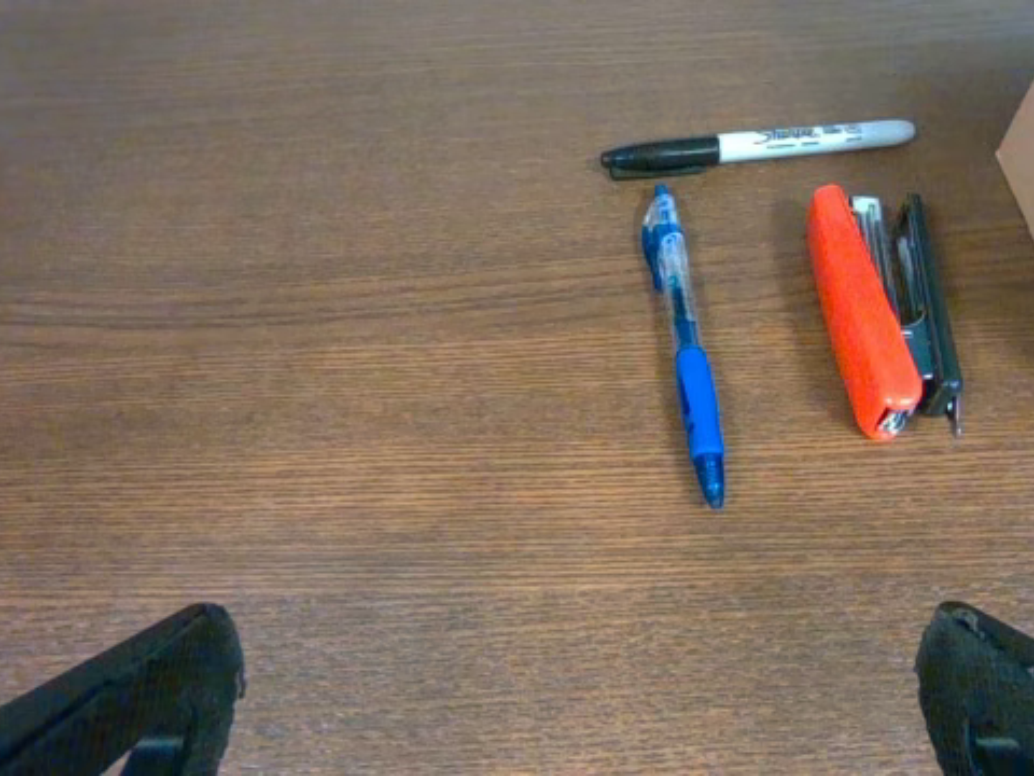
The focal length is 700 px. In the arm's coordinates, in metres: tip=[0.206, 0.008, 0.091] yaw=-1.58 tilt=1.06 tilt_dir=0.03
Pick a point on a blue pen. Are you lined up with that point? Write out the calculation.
Blue pen: pixel (664, 240)
Spot straight below the gripper: (608, 749)
Gap right in the image ~ 0.023 m
Gap up in the image ~ 0.176 m
Image right, in the arm's axes = (cos(yaw), sin(yaw)) = (cos(-1.58), sin(-1.58)) = (-0.009, -1.000)
Image up, in the arm's axes = (-sin(yaw), cos(yaw)) = (1.000, -0.009)
Move = gap right * image right + gap up * image up = 0.023 * (-0.009, -1.000) + 0.176 * (1.000, -0.009) = (0.176, -0.025) m
New position = tip + move = (0.206, 0.008) + (0.176, -0.025) = (0.382, -0.017) m
Length of the move = sqrt(0.176**2 + (-0.025)**2) = 0.178 m
Lined up (within 0.02 m)? 0.178 >= 0.02, so no
